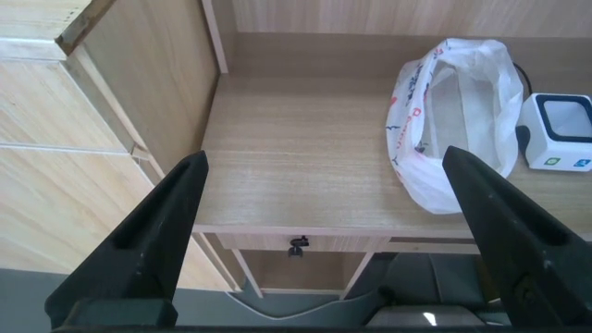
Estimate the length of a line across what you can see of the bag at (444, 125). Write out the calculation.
Actual size: about 18.6 cm
Endpoints: (386, 122), (515, 130)
Size in the image = sqrt((515 - 386)^2 + (130 - 122)^2) = 129 px
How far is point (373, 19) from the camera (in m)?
0.635
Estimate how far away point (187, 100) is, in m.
0.478
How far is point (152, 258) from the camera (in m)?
0.082
